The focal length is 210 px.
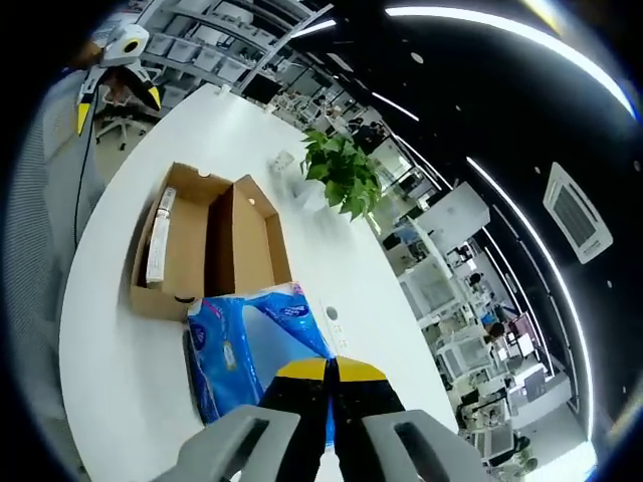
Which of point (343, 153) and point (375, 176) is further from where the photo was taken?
point (375, 176)

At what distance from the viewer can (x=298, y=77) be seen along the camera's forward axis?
451.0 centimetres

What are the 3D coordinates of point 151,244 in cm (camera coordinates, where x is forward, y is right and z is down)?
(22.7, -26.5, -1.9)

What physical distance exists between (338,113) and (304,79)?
1551 millimetres

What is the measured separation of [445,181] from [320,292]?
246.85 inches

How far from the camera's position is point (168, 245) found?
0.31 metres

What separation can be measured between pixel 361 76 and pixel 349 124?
1.64 meters

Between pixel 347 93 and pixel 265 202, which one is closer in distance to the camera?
pixel 265 202

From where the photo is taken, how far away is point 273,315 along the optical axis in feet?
0.43

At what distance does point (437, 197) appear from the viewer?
5412mm

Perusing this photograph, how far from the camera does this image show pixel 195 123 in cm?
57.9

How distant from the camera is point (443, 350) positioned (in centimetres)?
193.9

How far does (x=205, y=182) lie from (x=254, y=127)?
0.82 m

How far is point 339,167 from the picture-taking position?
0.65 m

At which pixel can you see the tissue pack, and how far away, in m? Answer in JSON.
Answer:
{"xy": [246, 346], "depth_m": 0.111}

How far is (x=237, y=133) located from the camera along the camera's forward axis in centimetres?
77.6

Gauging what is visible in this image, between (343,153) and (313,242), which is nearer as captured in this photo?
(343,153)

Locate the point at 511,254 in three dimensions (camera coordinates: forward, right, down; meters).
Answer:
(4.526, 5.238, -0.083)
